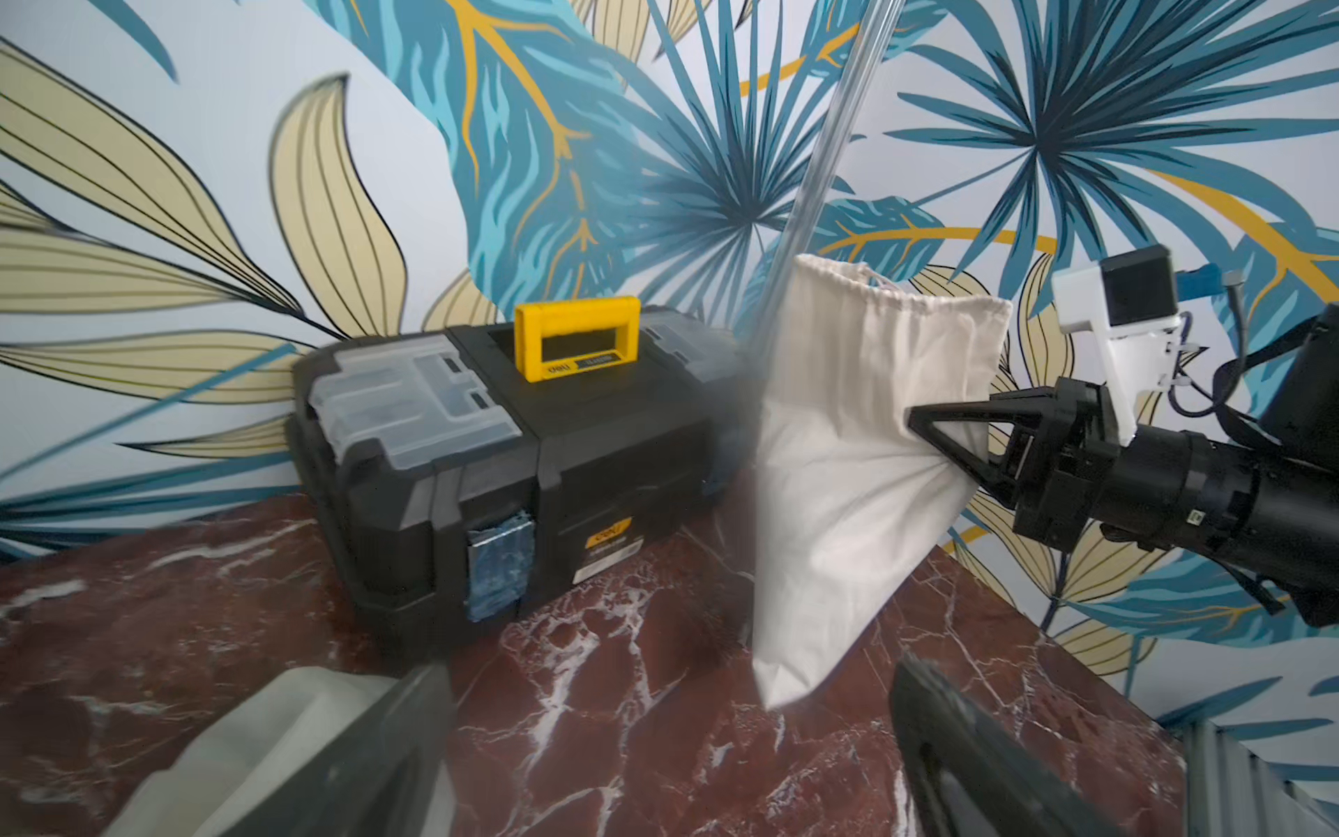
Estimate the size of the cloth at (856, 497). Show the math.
Physical size ≈ 24.3 cm
Edge pixels: (819, 683), (899, 290)
Size in pixels = √((899 − 819)² + (683 − 290)²) = 401 px
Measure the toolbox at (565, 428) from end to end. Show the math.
Physical size ≈ 38.8 cm
Edge pixels: (320, 524), (740, 361)
Size in pixels = √((740 − 320)² + (524 − 361)²) = 451 px
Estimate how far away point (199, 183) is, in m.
0.313
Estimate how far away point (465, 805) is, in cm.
31.1
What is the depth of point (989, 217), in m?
0.602
